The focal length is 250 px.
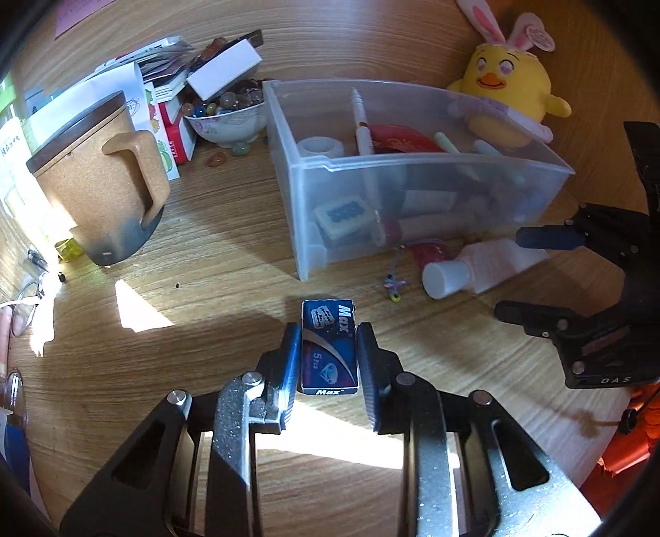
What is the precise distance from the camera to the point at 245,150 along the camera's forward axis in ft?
0.761

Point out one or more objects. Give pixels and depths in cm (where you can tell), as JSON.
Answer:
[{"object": "small beaded charm", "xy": [393, 286], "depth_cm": 14.8}, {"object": "clear plastic bin", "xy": [412, 174]}, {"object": "brown lidded mug", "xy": [98, 177]}, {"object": "yellow plush chick", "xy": [507, 91], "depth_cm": 21.1}]

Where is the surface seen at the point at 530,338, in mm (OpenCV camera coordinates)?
(136, 48, 127)

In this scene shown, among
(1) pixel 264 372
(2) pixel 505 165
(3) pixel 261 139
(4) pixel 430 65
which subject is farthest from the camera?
(4) pixel 430 65

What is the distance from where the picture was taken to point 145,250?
0.160 metres

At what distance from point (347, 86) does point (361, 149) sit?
8.2cm

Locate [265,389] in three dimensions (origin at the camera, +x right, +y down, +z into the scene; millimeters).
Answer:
(-22, 41, 76)

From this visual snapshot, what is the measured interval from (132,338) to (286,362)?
0.370 feet

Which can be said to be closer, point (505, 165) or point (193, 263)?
point (505, 165)

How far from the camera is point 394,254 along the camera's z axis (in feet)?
0.540

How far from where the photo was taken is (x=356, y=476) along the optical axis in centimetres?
8.7

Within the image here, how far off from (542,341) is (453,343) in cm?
7.9

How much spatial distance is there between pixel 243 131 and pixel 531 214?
0.296 meters

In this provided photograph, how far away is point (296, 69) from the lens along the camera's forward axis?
253 mm

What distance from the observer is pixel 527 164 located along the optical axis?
120 mm

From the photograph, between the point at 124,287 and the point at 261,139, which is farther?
the point at 261,139

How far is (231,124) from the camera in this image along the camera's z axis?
8.00 inches

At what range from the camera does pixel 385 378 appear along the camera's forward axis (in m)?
0.081
